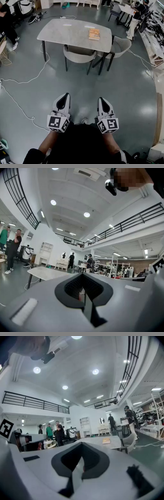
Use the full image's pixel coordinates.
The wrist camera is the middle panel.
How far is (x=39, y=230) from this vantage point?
3270 mm

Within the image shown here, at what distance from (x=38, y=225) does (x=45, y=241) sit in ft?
6.10

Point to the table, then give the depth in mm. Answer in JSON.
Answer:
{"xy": [45, 272], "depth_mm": 838}

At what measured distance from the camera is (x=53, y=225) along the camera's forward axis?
681.4 centimetres

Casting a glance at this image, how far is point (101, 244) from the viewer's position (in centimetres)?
333.2

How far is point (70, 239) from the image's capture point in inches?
245.69

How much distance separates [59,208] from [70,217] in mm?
1621

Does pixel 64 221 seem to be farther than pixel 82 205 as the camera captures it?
Yes

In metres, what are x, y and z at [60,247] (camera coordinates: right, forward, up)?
(-1.904, 4.015, 0.208)

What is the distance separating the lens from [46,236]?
3565 mm

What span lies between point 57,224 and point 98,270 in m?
7.99

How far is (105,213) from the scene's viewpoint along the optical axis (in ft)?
12.39

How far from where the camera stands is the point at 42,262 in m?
3.34

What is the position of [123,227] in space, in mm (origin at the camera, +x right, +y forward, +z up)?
(2604, 2319, 1414)

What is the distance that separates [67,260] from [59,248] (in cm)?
124.5

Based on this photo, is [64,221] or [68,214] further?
[64,221]

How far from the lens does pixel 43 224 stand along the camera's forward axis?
3469 millimetres

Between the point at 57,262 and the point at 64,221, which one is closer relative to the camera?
the point at 57,262
